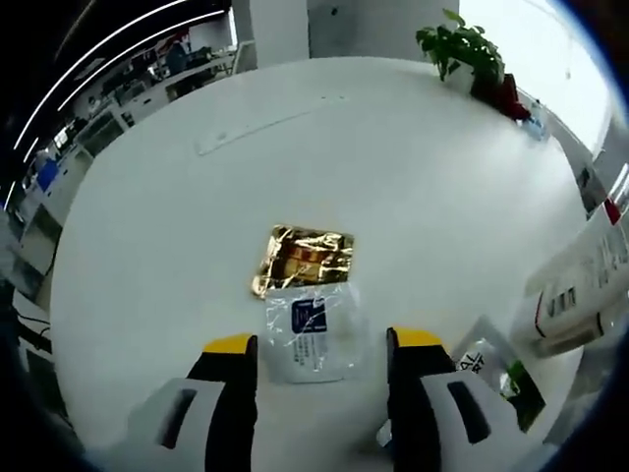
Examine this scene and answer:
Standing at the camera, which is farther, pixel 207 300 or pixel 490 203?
pixel 490 203

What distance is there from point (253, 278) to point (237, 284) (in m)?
0.01

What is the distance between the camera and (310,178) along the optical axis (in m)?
0.20

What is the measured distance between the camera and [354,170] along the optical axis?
0.679ft

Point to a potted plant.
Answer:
[462, 48]

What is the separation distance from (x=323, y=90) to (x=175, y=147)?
31.7cm

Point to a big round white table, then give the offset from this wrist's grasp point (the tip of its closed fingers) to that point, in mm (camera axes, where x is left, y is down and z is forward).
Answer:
[394, 187], offset (-78, -98, 68)

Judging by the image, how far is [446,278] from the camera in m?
0.14

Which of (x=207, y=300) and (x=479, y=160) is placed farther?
(x=479, y=160)

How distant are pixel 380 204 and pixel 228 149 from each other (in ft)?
0.68

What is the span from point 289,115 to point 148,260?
28.4 centimetres

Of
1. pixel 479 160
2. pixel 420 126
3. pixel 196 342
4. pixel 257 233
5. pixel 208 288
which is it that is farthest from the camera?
pixel 420 126

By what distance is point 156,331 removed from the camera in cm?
11.8

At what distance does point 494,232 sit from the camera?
158 millimetres

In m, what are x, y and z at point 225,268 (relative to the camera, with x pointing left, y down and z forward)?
(0.073, 0.026, 0.150)

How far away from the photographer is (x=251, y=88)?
0.43 m

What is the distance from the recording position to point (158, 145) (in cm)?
29.8

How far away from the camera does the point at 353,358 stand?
113 mm

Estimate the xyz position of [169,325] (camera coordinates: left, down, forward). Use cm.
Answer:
(11.9, 7.2, 12.2)
